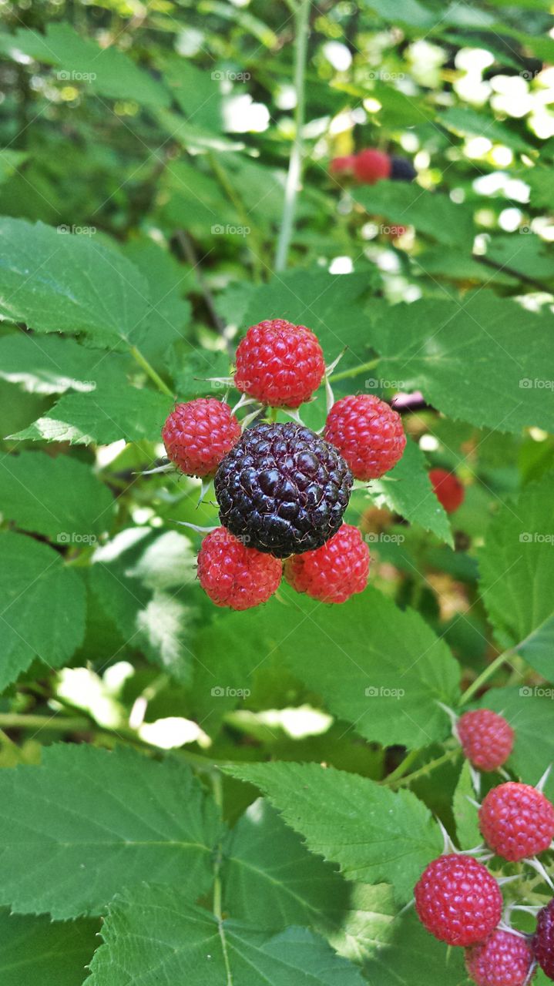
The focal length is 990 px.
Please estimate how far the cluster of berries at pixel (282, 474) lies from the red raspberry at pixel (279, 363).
About 1.1 cm
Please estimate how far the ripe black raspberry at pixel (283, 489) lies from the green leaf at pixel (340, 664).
About 4.5 cm
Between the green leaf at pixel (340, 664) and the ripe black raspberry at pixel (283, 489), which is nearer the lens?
The ripe black raspberry
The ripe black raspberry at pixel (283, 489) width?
About 1.3 cm
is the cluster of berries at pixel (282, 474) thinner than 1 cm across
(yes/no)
No
